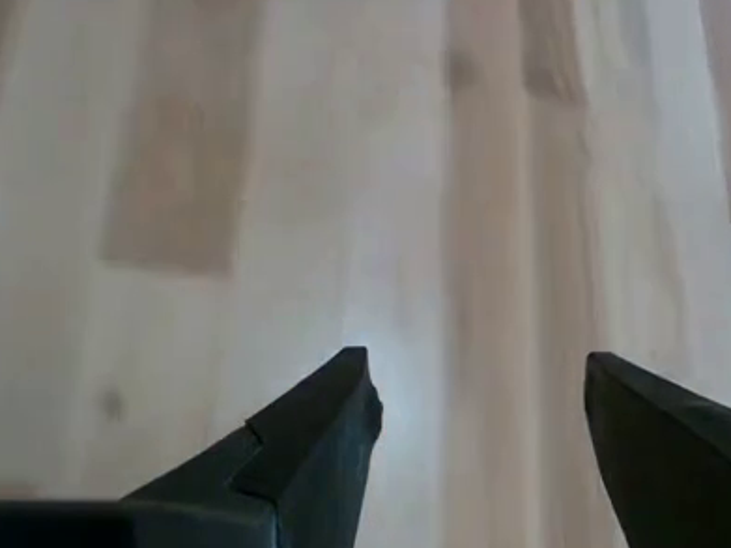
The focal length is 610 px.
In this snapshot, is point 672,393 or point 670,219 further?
point 670,219

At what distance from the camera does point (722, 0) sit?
14.68 inches

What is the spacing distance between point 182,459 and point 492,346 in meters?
0.13

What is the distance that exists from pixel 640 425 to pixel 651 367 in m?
0.22

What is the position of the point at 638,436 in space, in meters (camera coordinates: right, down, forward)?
(0.038, 0.023, 0.081)

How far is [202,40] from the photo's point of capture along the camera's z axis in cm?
26.3

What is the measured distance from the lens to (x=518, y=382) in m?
0.26

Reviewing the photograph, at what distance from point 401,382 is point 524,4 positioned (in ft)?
0.71

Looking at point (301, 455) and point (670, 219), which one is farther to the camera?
point (670, 219)

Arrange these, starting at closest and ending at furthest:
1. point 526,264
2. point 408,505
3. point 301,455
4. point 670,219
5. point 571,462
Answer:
1. point 301,455
2. point 408,505
3. point 571,462
4. point 526,264
5. point 670,219

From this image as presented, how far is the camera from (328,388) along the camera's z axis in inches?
3.49

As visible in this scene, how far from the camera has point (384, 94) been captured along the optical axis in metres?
0.28

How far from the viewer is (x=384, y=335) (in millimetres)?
248

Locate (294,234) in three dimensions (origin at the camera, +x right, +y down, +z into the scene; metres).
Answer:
(-0.028, -0.016, 0.250)

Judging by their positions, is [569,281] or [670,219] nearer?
[569,281]

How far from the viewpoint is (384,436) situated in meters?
0.24

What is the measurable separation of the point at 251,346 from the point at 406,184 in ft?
0.32

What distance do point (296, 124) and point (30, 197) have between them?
0.10m

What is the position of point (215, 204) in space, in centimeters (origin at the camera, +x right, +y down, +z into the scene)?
(-5.8, -2.7, 24.5)

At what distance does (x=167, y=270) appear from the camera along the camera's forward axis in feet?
0.77

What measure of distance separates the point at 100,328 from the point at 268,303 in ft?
0.19

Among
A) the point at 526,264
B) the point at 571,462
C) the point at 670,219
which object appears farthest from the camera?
the point at 670,219

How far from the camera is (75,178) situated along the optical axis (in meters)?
0.23
